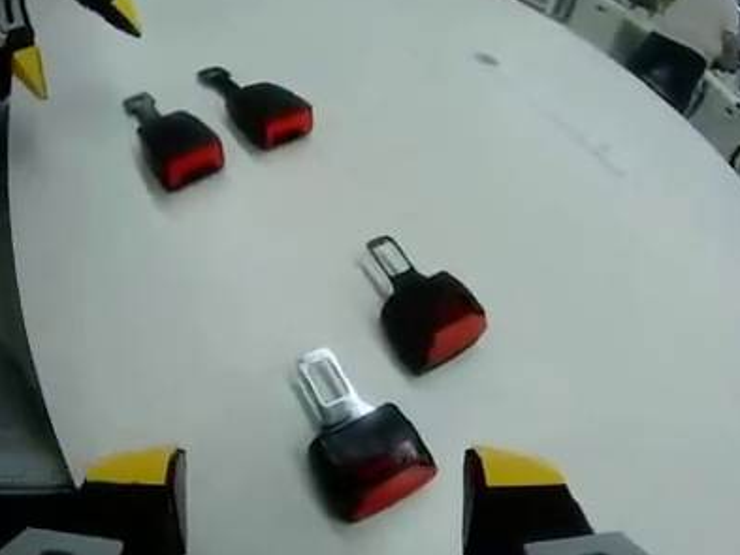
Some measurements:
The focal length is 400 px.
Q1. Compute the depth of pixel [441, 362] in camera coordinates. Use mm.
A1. 232

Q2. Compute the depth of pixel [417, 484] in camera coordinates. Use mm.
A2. 177

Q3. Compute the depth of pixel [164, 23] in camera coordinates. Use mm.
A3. 437

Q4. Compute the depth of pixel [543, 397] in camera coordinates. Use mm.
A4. 243

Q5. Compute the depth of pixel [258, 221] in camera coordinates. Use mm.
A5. 268

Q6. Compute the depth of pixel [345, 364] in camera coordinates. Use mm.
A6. 224

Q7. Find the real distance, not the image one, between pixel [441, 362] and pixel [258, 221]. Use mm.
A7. 154

